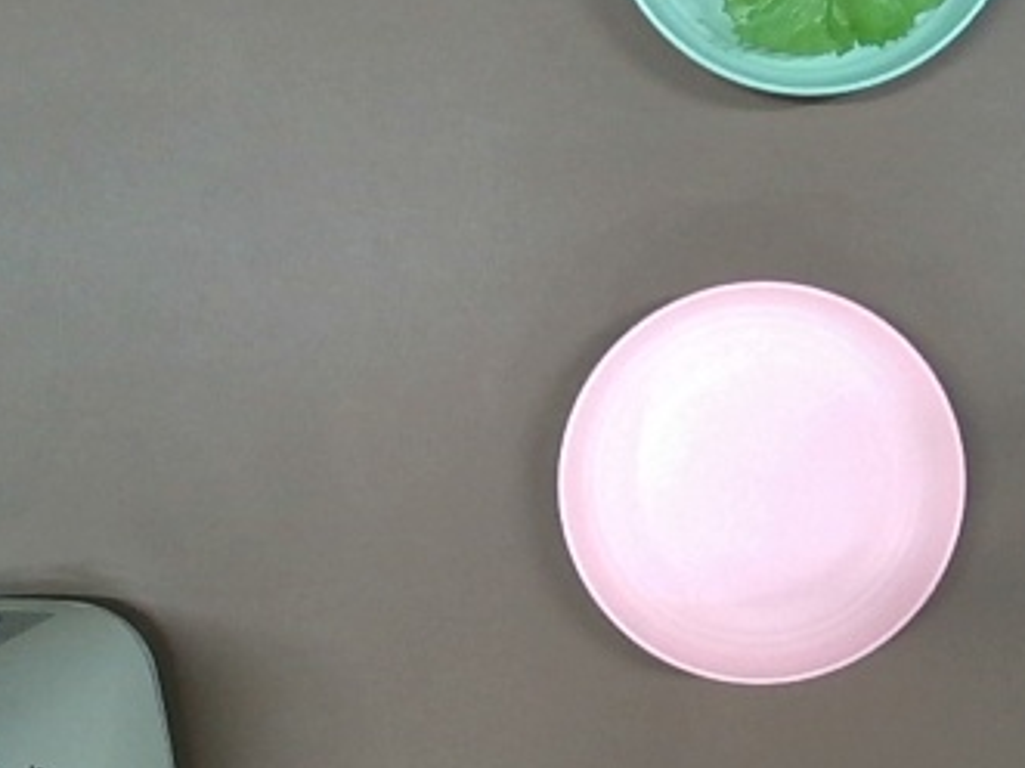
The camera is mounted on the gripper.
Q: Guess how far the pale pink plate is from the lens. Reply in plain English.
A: The depth is 61.6 centimetres.
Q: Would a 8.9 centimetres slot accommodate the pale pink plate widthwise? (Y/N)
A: N
